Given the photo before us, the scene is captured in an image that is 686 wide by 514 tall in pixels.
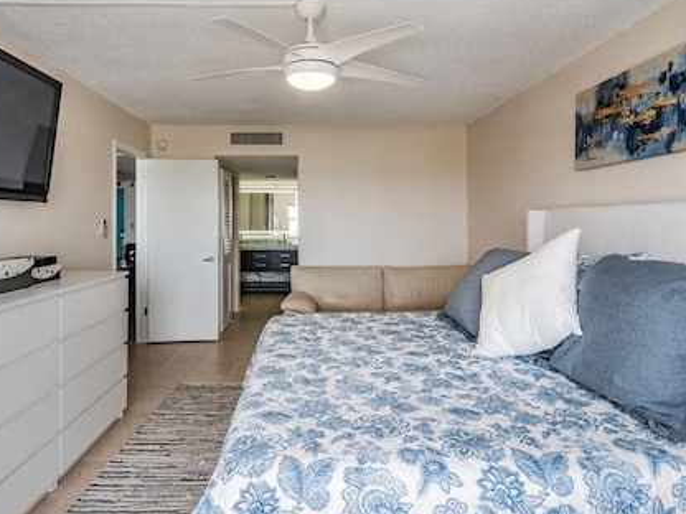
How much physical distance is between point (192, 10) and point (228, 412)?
248 cm

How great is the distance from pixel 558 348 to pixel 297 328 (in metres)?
1.33

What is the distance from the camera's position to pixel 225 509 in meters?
1.07

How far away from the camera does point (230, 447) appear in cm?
121

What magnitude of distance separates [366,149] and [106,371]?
3.53 m

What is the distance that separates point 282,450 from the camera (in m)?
1.16

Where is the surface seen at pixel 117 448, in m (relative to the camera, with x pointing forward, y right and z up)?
(2.47, -1.30, -1.09)

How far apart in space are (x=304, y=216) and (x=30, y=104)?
121 inches

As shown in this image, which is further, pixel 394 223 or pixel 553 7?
pixel 394 223

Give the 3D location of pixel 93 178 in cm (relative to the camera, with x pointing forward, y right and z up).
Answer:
(334, -207, 65)

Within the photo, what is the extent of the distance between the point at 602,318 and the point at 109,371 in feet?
8.52

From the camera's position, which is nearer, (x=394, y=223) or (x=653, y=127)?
(x=653, y=127)

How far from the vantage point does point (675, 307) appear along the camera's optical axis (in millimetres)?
1424

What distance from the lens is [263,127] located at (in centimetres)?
474

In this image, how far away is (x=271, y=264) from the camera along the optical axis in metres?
7.87

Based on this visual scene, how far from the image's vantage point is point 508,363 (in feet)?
6.32

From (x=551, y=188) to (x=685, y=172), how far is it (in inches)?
44.3

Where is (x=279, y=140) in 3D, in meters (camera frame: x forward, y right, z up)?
(4.80, -0.75, 1.36)

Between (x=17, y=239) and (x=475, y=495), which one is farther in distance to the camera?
(x=17, y=239)

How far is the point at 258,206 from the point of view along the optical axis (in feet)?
26.7

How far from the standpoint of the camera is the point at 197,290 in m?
4.59

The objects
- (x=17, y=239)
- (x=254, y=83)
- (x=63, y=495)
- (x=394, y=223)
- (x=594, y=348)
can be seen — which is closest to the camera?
(x=594, y=348)

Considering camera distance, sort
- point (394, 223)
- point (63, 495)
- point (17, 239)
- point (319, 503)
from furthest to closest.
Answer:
point (394, 223) → point (17, 239) → point (63, 495) → point (319, 503)
